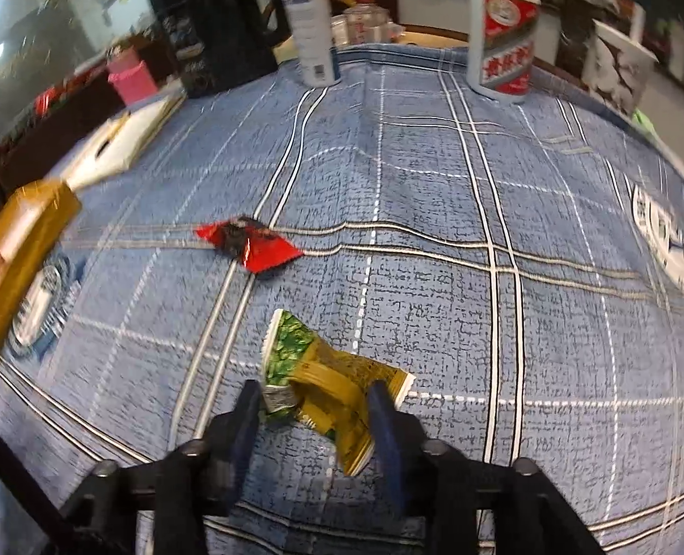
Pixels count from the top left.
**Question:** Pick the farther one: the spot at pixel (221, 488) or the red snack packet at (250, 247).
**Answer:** the red snack packet at (250, 247)

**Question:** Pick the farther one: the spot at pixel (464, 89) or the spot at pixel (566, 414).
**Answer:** the spot at pixel (464, 89)

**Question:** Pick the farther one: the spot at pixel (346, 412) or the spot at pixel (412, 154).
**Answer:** the spot at pixel (412, 154)

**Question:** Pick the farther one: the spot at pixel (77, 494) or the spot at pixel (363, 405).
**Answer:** the spot at pixel (363, 405)

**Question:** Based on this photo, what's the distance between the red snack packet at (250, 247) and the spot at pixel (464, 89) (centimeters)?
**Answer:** 29.7 centimeters

